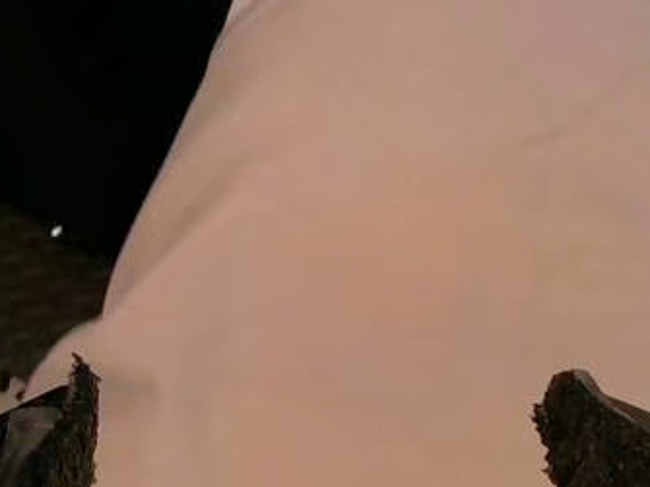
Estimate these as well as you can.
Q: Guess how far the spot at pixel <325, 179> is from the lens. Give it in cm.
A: Relative to the camera, the spot at pixel <325, 179> sits at a depth of 23.5 cm.
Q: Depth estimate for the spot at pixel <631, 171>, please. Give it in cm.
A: Seen from the camera, the spot at pixel <631, 171> lies at a depth of 22.4 cm.
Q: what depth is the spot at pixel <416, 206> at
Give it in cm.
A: The spot at pixel <416, 206> lies at roughly 22.7 cm from the camera.
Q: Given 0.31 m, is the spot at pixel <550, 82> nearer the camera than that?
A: Yes.
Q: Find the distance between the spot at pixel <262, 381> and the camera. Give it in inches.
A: The camera is separated from the spot at pixel <262, 381> by 8.3 in.
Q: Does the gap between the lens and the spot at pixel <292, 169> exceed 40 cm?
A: No.
